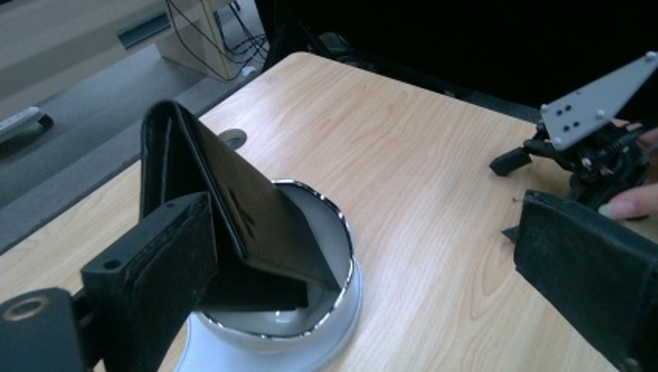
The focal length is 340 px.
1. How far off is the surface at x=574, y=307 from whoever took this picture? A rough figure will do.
About 8 centimeters
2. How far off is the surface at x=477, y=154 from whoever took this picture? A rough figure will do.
About 43 centimeters
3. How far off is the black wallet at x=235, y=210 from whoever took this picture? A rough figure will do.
About 16 centimeters
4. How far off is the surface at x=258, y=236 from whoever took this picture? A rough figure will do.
About 17 centimeters
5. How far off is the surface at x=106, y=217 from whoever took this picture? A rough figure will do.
About 41 centimeters
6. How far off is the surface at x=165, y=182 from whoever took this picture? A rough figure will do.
About 15 centimeters
